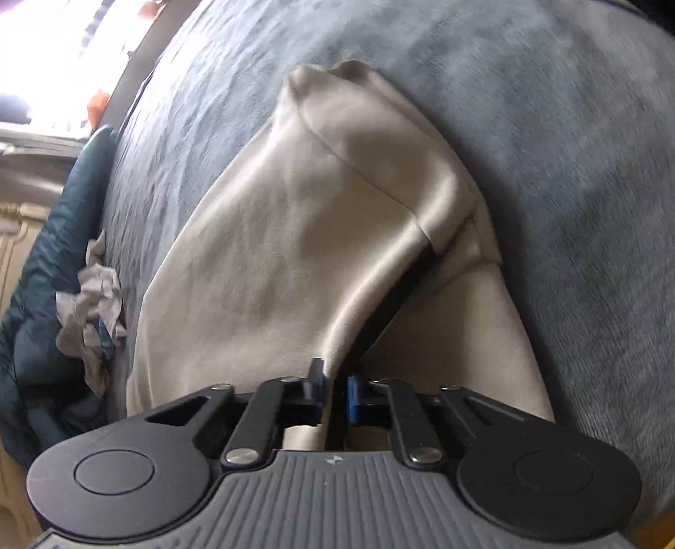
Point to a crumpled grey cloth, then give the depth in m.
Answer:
[90, 304], 0.637 m

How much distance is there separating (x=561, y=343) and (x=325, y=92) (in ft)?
0.651

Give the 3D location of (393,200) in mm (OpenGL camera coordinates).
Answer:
(29, 44, -151)

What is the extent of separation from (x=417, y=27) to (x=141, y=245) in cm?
53.1

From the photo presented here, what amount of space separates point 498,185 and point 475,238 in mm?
34

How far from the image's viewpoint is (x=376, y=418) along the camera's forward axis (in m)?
0.091

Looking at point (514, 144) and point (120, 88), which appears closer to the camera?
point (514, 144)

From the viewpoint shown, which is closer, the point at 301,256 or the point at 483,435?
the point at 483,435

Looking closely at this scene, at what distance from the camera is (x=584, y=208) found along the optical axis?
0.350ft

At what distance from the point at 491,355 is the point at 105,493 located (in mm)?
132

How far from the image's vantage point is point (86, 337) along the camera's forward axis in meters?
0.606

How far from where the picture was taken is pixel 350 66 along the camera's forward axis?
18.6cm

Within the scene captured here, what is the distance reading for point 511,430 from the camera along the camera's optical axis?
0.202 ft

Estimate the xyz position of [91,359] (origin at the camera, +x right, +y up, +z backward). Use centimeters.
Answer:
(-62.1, -17.8, -61.6)

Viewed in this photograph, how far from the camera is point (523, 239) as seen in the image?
0.126m

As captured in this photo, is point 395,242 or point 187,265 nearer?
point 395,242

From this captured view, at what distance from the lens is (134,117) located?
2.884 feet

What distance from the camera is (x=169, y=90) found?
1.868 ft

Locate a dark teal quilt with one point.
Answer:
[42, 295]
